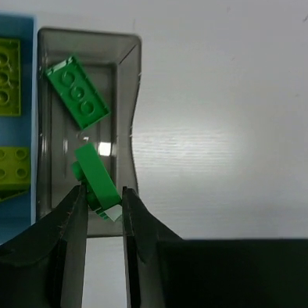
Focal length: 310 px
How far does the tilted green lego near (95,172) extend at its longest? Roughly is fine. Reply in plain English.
About 4 cm.

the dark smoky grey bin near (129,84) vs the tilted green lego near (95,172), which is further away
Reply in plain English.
It's the dark smoky grey bin.

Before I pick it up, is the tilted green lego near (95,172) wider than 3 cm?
No

